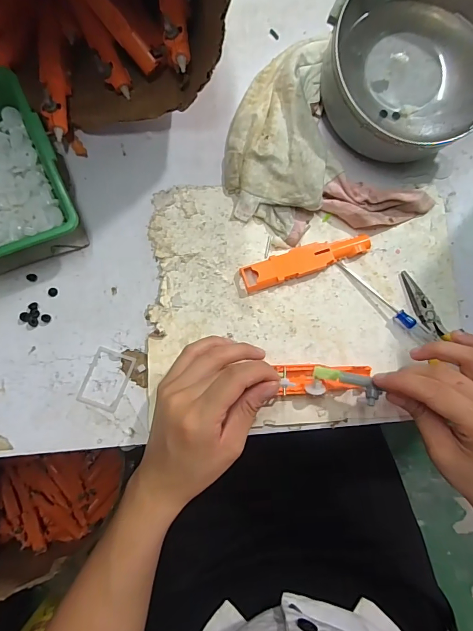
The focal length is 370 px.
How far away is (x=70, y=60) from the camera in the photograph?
317mm

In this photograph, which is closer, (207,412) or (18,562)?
(207,412)

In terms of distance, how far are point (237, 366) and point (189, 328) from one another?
8.3cm

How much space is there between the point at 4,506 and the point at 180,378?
65.2 cm

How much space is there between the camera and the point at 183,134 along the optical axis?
1.097ft

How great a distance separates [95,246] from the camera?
1.032 ft

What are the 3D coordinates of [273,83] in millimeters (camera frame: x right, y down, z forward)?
(34, -210, 332)

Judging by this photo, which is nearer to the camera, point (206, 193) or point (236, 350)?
point (236, 350)

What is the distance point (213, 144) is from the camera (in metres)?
0.335

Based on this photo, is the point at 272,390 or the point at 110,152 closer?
the point at 272,390

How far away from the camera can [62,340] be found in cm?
30.1

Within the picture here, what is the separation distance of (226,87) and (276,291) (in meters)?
0.200

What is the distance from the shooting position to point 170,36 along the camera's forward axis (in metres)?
0.270

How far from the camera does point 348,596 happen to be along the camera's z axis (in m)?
0.348

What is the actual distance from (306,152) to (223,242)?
0.341 feet

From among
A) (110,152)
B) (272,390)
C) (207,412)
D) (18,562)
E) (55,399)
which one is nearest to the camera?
(207,412)

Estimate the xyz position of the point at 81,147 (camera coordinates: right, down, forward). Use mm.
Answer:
(-136, -148, 327)

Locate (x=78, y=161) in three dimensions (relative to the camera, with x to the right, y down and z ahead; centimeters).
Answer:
(-13.8, -13.5, 32.5)

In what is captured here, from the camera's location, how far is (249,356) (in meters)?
0.279

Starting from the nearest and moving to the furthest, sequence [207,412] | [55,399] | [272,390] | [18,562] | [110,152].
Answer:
[207,412], [272,390], [55,399], [110,152], [18,562]

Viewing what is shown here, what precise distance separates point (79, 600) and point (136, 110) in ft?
1.255

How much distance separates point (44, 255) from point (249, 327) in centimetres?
17.9

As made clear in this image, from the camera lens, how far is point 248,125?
329 mm
